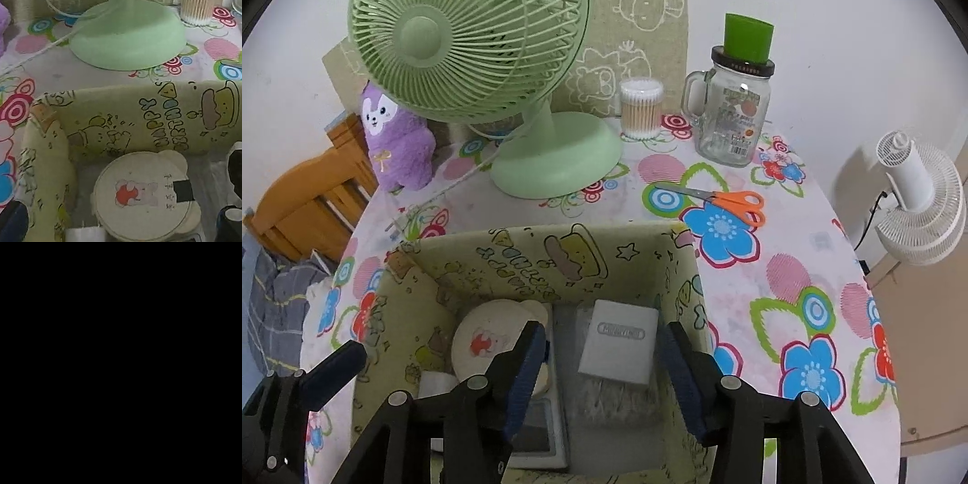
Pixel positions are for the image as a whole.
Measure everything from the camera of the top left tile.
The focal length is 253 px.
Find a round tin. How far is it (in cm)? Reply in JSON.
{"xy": [142, 200], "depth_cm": 17.8}
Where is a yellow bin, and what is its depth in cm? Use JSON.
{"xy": [159, 110], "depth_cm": 17.3}
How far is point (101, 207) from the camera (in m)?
0.178
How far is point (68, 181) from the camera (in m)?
0.194
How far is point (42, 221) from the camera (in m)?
0.134
